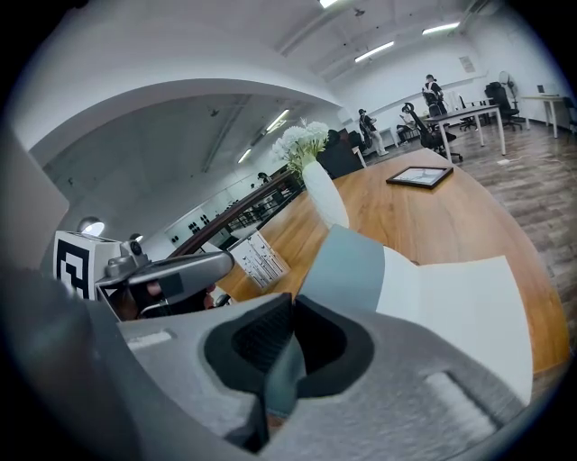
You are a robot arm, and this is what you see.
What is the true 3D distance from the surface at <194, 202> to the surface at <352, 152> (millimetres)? 5558
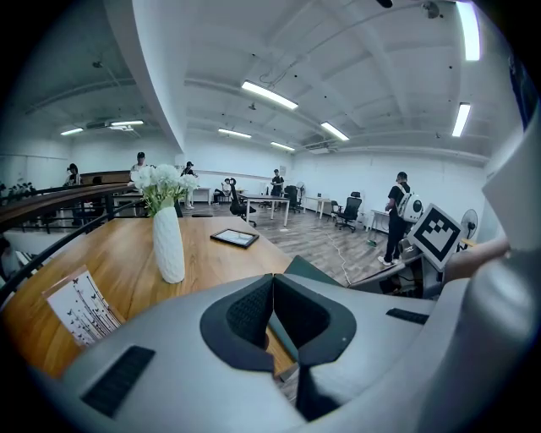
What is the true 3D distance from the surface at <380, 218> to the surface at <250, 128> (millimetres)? 5972
